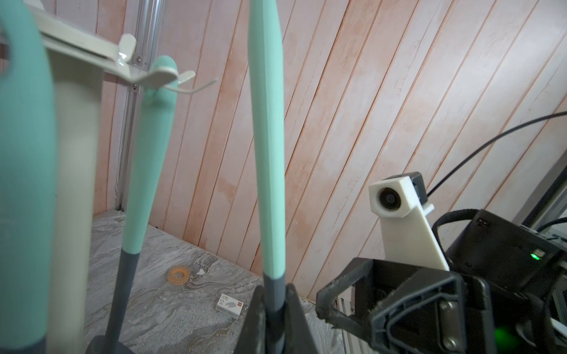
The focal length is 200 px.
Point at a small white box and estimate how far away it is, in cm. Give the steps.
Position in the image: (229, 305)
Opposite edges: (218, 301), (240, 311)
Size in pixels = √((240 - 218)² + (311 - 301)²) = 24 px
Actual size ≈ 5.4 cm
Distance = focal length · actual size / size in pixels = 200 · 5.4 / 24 = 45.0 cm
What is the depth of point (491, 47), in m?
0.425
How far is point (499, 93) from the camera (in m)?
0.439
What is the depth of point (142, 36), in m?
0.491
